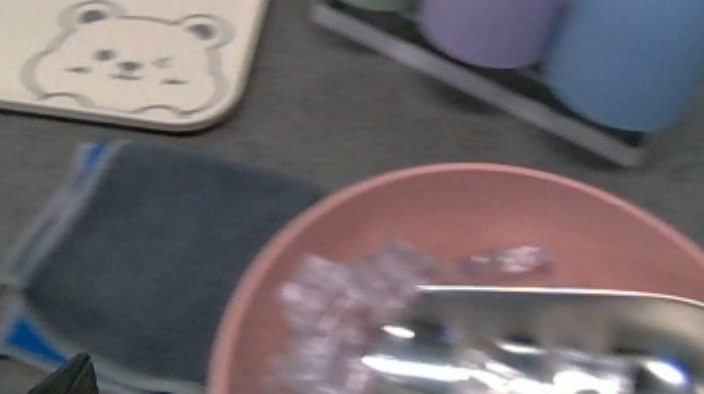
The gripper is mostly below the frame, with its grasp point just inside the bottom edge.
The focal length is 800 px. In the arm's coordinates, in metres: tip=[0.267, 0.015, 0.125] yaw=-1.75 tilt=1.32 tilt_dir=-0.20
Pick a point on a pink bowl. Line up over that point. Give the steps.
Pink bowl: pixel (272, 248)
Going straight down, the gripper lands: below the picture
Offset right in the picture ~ -0.021 m
Offset up in the picture ~ 0.134 m
Picture right, in the arm's axes = (cos(yaw), sin(yaw)) = (cos(-1.75), sin(-1.75)) = (-0.178, -0.984)
Picture up, in the arm's axes = (-sin(yaw), cos(yaw)) = (0.984, -0.178)
Move = offset right * picture right + offset up * picture up = -0.021 * (-0.178, -0.984) + 0.134 * (0.984, -0.178) = (0.136, -0.003) m
New position = tip + move = (0.267, 0.015) + (0.136, -0.003) = (0.403, 0.012) m
Distance to move = sqrt(0.136**2 + (-0.003)**2) = 0.136 m
Lined up to begin with (within 0.02 m)? 0.136 >= 0.02, so no
